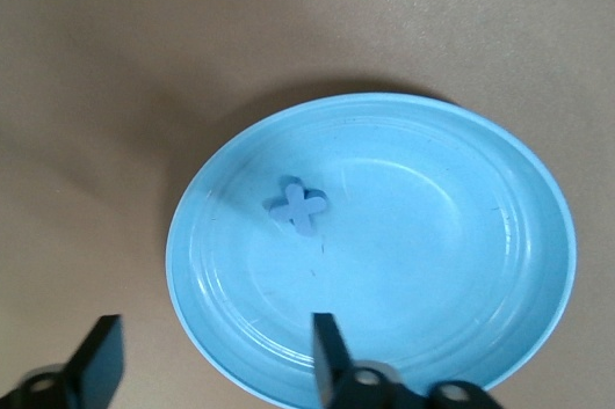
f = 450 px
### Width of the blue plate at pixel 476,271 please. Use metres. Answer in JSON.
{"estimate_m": 0.193}

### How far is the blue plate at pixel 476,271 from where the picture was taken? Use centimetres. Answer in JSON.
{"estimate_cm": 23.7}

